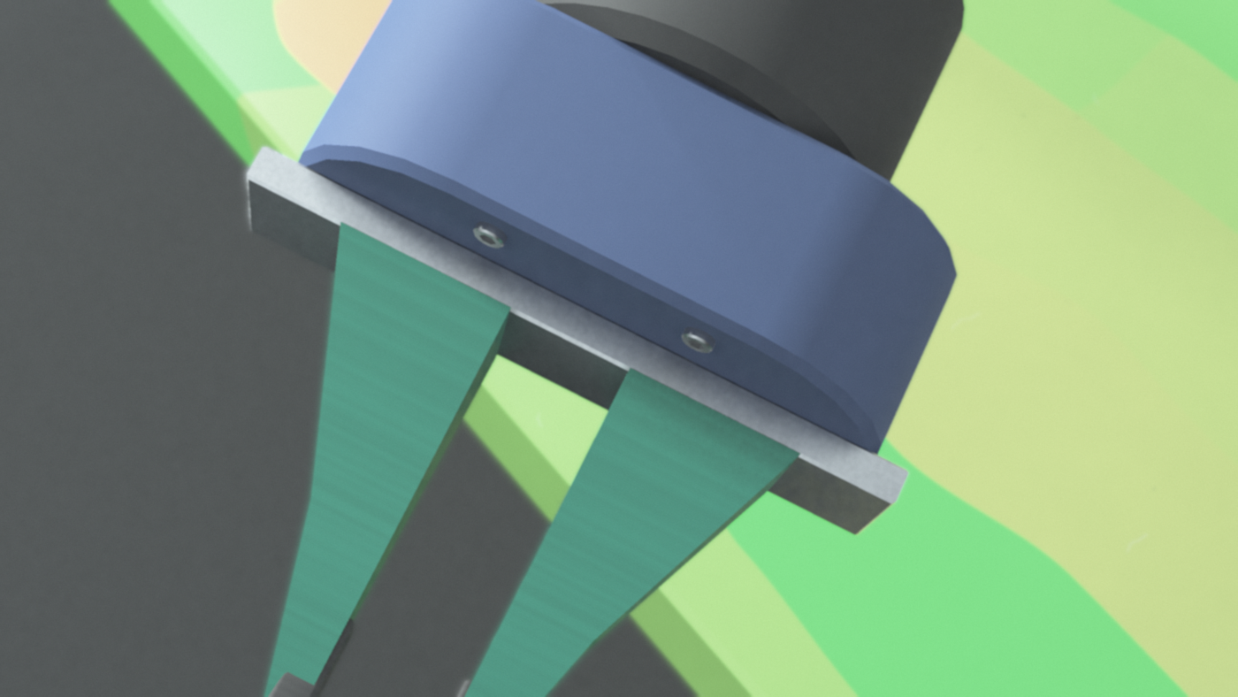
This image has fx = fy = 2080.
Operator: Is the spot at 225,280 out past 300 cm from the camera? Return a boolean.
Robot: False
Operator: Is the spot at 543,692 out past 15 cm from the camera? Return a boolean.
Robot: True
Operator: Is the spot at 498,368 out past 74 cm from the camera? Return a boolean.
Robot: False
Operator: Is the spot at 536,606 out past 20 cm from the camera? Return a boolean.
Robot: True
